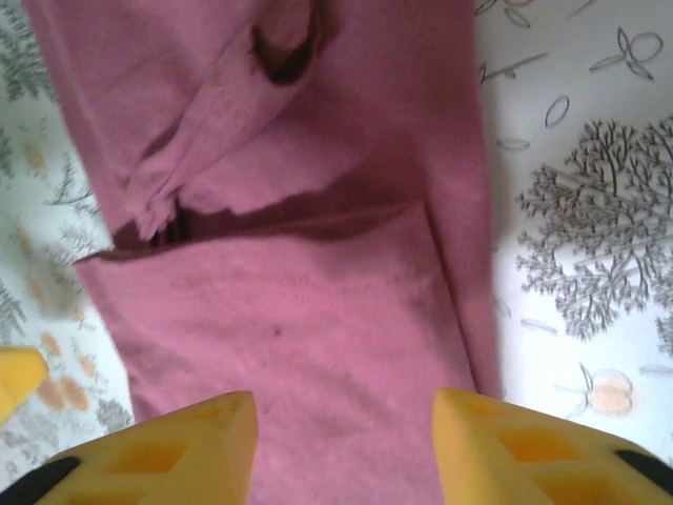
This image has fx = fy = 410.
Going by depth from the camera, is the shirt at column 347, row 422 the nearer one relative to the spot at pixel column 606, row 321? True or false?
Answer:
False.
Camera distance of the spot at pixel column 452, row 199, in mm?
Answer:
113 mm.
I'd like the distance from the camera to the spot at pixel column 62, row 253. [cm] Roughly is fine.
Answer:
23 cm.
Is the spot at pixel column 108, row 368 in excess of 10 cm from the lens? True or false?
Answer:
True.
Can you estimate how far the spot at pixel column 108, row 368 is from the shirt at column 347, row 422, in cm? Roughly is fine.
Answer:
18 cm.
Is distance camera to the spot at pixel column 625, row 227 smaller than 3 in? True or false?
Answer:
False.
